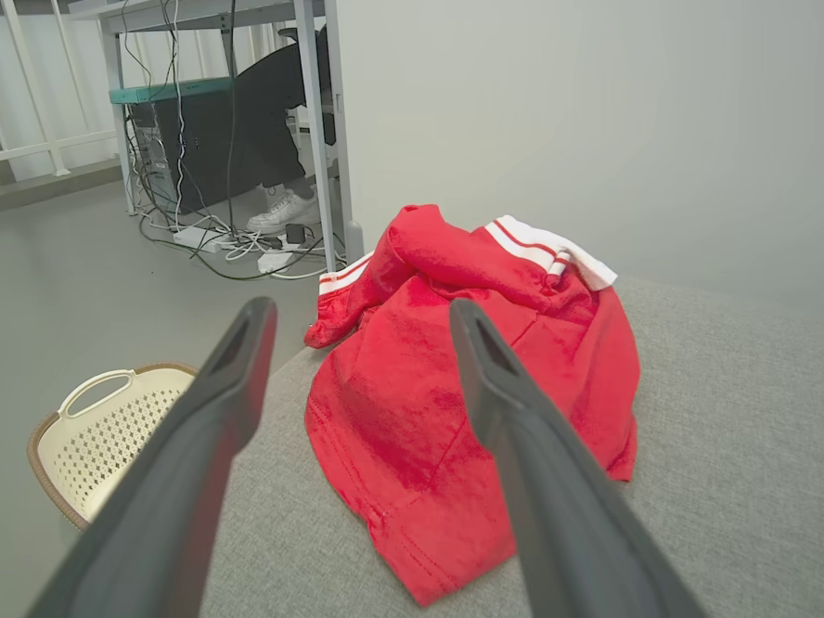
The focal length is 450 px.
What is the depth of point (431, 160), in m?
0.85
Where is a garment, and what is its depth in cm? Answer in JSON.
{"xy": [425, 395], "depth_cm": 25.4}
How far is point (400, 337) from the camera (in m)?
0.28
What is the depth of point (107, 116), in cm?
251.4
